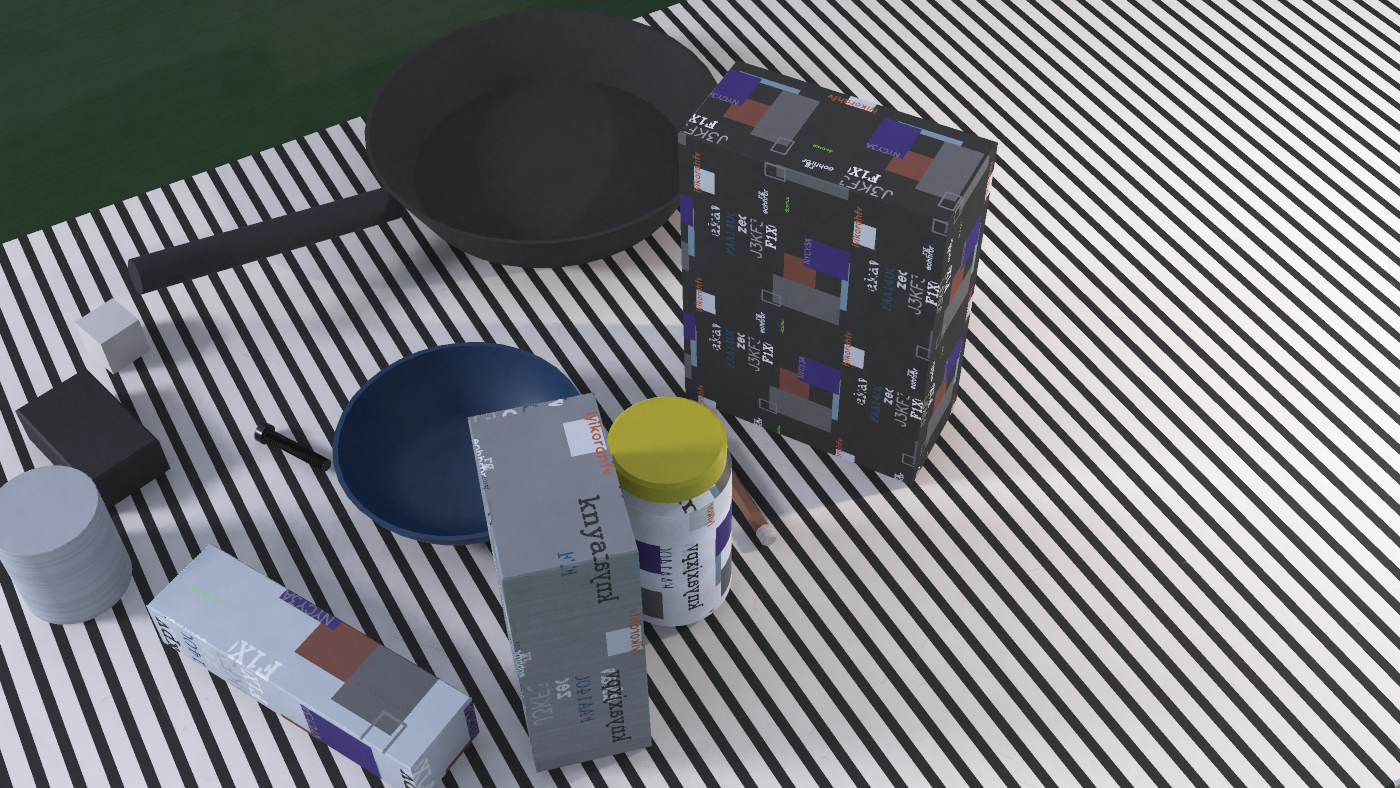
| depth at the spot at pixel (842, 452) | 0.964 m |
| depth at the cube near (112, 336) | 1.002 m |
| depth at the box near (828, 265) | 0.858 m |
